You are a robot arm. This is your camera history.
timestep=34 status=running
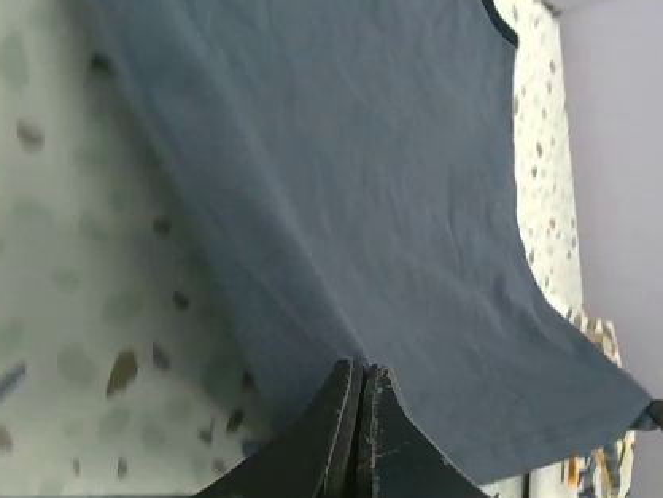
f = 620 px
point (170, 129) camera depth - 10.5in
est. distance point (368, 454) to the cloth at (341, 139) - 12.3in
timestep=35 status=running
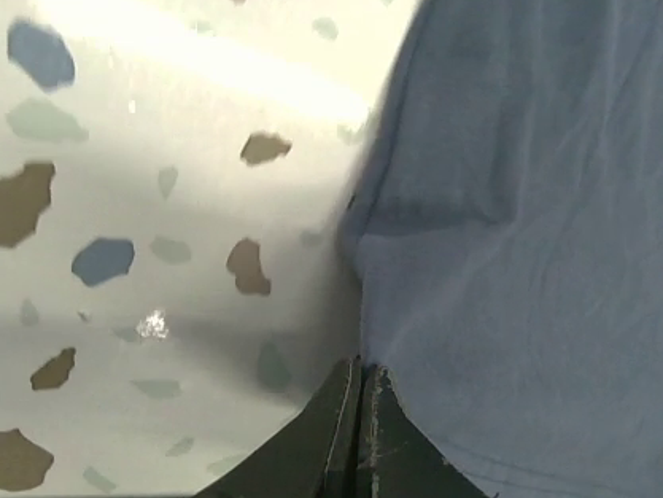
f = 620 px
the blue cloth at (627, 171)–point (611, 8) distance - 2.8in
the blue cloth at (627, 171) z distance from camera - 10.5in
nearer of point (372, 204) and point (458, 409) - point (372, 204)
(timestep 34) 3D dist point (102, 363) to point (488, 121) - 15.8in
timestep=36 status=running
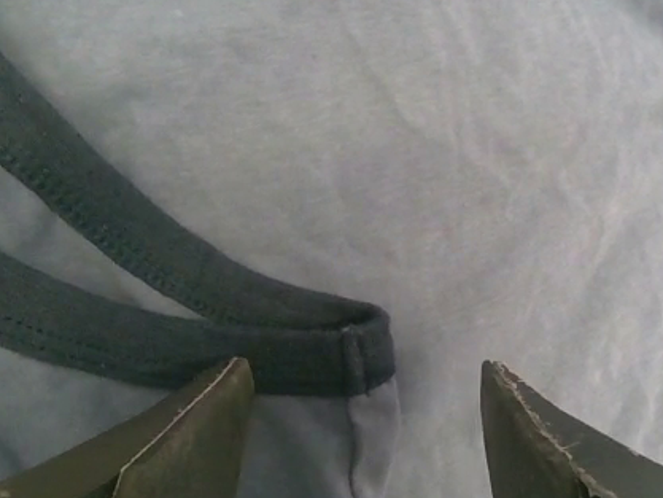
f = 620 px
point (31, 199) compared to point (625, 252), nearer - point (31, 199)
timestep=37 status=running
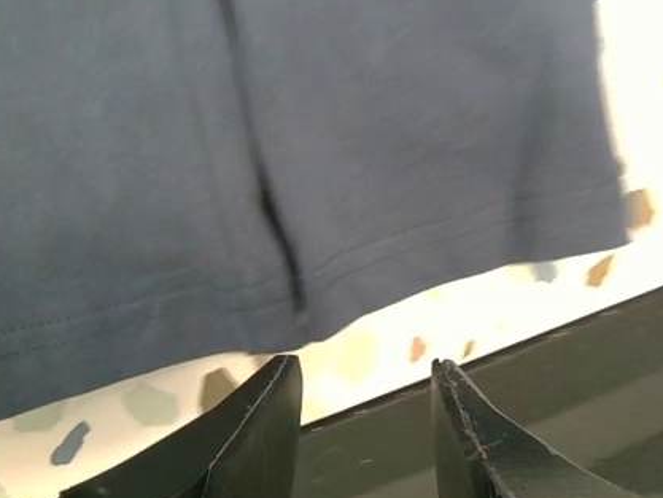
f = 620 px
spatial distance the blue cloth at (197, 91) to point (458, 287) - 4.4in
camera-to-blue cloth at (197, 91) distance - 7.5in
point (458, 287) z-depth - 8.9in
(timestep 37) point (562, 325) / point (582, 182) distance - 2.4in
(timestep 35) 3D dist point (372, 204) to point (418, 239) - 0.9in
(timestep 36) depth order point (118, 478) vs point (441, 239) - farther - point (441, 239)
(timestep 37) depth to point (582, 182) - 8.2in
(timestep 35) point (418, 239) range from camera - 8.6in
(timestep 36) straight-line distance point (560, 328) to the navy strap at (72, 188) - 5.7in
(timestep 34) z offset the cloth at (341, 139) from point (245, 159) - 4.4in
